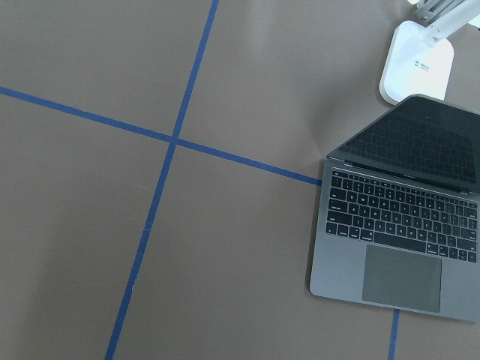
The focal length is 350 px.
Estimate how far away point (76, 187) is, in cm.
48.4
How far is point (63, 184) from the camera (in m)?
0.48
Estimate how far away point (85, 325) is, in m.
0.45
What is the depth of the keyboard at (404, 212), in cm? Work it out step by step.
True span ≈ 10.7 cm
Edge pixels: (398, 248), (410, 186)
Apparent span = √((410 - 398)² + (248 - 186)²) = 63 px
Depth = focal length · true span / apparent span = 350 · 10.7 / 63 = 59.4 cm
